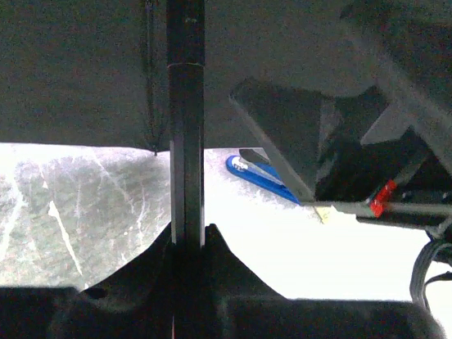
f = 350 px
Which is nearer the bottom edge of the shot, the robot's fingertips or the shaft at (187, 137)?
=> the robot's fingertips
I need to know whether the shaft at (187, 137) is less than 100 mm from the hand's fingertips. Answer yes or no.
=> yes
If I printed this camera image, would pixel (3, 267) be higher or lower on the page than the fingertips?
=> lower
